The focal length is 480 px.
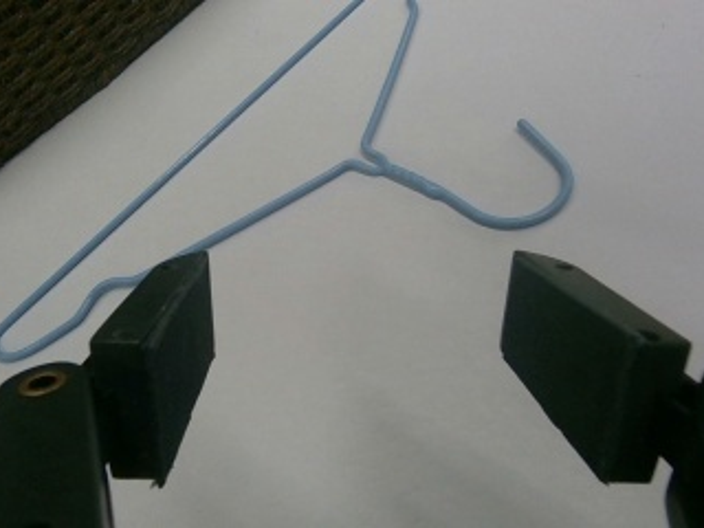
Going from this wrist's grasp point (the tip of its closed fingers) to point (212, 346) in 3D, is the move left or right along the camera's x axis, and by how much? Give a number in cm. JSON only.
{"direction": "left", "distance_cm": 3.1}

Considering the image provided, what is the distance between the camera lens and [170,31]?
1.264 feet

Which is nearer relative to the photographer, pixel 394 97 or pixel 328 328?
pixel 328 328

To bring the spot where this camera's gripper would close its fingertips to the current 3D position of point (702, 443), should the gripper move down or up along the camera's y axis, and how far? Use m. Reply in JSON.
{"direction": "down", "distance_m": 0.017}

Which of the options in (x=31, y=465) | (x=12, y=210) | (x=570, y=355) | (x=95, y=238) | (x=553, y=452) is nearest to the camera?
(x=31, y=465)

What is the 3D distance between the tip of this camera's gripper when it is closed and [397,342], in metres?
0.08

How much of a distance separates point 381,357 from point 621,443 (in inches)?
4.63

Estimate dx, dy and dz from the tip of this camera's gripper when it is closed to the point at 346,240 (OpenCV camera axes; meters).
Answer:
(-0.003, -0.017, 0.111)

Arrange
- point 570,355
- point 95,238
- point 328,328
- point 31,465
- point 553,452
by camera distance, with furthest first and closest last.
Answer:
point 95,238
point 328,328
point 553,452
point 570,355
point 31,465

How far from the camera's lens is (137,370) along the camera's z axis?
0.07 meters

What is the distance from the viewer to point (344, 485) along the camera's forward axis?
166 millimetres

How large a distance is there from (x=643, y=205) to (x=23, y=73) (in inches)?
15.28

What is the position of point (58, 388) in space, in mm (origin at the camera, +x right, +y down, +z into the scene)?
(-41, 17, 63)

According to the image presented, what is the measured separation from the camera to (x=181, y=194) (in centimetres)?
27.1

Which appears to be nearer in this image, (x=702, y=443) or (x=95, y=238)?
(x=702, y=443)

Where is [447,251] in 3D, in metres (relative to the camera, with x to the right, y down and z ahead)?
(0.040, -0.005, 0.208)

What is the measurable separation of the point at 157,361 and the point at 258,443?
125 mm

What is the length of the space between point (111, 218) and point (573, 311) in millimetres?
265

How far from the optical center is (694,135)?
0.21m

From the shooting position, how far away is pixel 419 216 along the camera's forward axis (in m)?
0.22

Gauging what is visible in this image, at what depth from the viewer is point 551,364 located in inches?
3.54

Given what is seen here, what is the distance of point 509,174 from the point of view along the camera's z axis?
0.728 ft

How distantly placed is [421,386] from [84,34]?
1.154ft

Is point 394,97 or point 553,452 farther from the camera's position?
point 394,97

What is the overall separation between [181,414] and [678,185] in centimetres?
20.7

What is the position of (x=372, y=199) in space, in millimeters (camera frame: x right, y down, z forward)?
(10, -31, 234)

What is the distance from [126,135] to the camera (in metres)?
0.32
